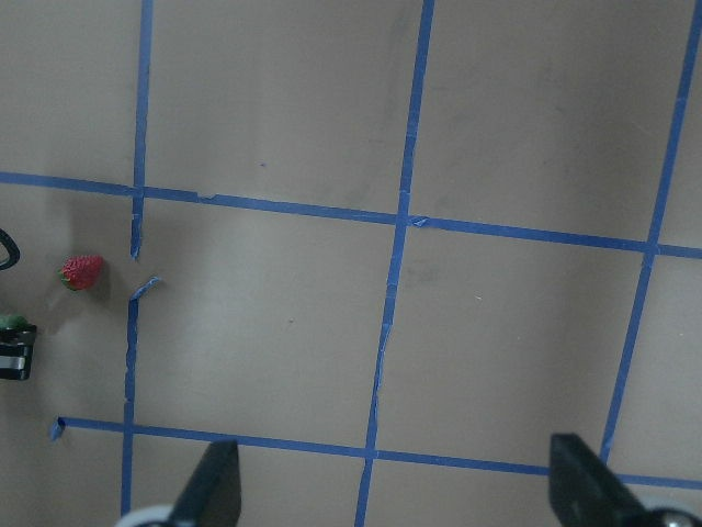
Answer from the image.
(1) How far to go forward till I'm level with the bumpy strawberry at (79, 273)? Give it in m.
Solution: roughly 0.296 m
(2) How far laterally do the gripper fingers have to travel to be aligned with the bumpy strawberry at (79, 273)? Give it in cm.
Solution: left 26.0 cm
